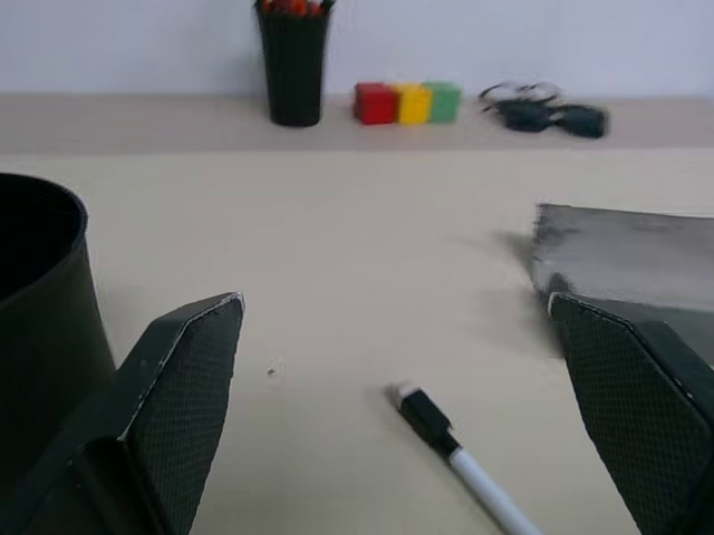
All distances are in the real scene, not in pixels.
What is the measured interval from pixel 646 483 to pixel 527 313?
218mm

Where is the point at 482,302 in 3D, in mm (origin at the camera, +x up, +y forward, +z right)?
(-20, 283, 81)

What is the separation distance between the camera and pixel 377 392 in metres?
0.222

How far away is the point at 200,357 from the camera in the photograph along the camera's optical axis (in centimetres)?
7.6

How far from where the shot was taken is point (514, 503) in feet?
0.588

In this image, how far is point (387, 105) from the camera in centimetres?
52.1

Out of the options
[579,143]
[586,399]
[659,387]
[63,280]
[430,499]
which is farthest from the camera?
[579,143]

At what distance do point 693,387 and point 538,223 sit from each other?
0.260m

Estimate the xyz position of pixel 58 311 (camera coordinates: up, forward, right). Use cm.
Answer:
(-1.1, 11.7, -8.0)

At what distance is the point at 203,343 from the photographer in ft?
0.257

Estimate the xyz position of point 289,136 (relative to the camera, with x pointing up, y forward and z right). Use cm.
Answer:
(14.9, 48.7, -7.4)

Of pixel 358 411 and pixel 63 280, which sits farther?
pixel 358 411

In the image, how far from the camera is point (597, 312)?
0.083 m

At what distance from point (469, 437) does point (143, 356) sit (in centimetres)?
17.5

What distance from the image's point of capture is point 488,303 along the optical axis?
0.927ft

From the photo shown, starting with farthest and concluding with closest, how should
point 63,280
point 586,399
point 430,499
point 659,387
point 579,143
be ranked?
point 579,143, point 430,499, point 63,280, point 586,399, point 659,387

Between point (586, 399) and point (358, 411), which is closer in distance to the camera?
point (586, 399)

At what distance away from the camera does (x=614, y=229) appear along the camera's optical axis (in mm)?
301

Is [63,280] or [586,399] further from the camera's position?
[63,280]

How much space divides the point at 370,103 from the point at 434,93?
0.081m

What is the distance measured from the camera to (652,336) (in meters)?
0.071

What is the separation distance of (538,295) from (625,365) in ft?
0.760

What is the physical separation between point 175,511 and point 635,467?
73 millimetres
